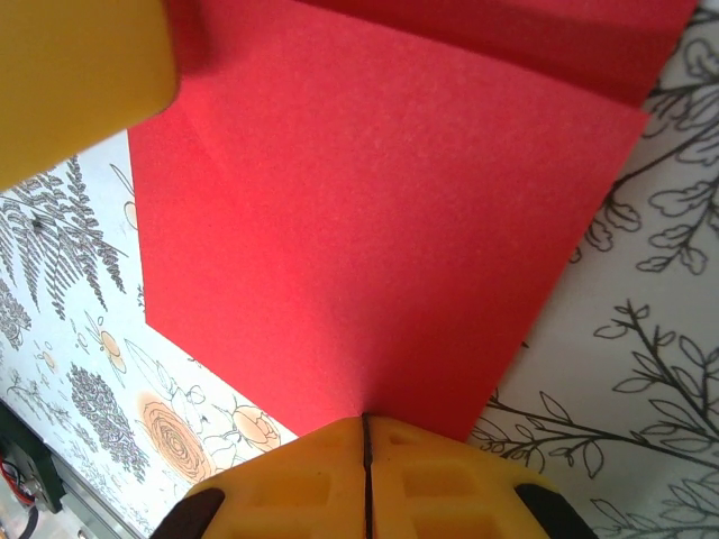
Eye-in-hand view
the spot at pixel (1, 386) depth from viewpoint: 29.4 cm
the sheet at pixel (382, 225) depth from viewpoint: 6.9 cm
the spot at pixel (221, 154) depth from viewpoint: 8.3 cm
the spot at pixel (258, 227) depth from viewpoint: 8.6 cm
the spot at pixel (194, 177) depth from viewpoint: 9.1 cm
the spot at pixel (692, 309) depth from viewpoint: 5.1 cm
